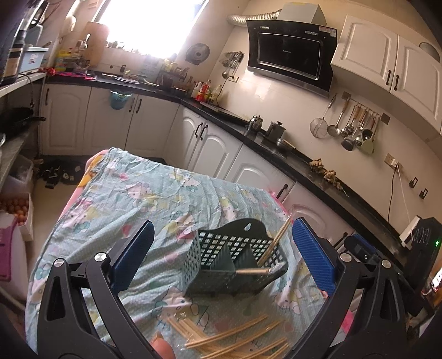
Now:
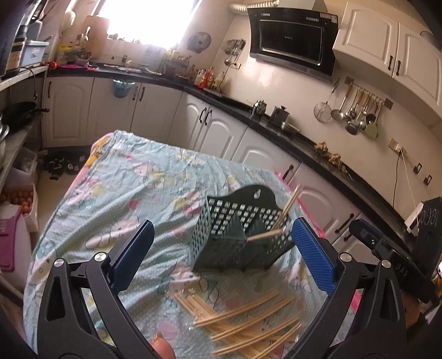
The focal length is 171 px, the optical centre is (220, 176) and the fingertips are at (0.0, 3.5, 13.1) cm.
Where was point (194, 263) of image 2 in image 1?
[186, 289]
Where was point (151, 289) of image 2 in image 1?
[145, 314]
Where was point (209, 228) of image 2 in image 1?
[199, 263]
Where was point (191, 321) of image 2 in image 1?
[183, 342]
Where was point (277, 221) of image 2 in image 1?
[268, 249]
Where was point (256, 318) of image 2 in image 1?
[245, 340]
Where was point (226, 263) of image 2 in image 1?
[216, 289]
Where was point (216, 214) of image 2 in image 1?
[207, 245]
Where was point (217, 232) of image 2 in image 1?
[208, 260]
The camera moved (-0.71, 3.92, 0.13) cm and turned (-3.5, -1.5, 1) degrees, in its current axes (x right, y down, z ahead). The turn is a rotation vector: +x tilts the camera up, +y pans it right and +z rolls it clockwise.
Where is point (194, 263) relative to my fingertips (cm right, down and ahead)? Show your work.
Match in image 1: (186, 289)
Lens distortion: too large to triangulate
Estimated depth ≈ 26.0 cm
Right of the camera ≈ -4.4 cm
Down from the camera ≈ 14.7 cm
Offset = (right, down, depth) - fingertips = (-4.4, 14.7, 26.0) - (0.0, 3.5, 13.1) = (-4.4, 11.2, 12.9) cm
Is that point where the fingertips would close? no
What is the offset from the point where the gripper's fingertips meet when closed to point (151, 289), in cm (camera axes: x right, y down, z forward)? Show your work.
Match in image 1: (145, 314)
Lens distortion: too large to triangulate
Estimated depth ≈ 20.0 cm
Right of the camera ≈ -10.5 cm
Down from the camera ≈ 17.2 cm
Offset = (right, down, depth) - fingertips = (-10.5, 17.2, 20.0) - (0.0, 3.5, 13.1) = (-10.5, 13.7, 6.9) cm
Is that point where the fingertips would close? no
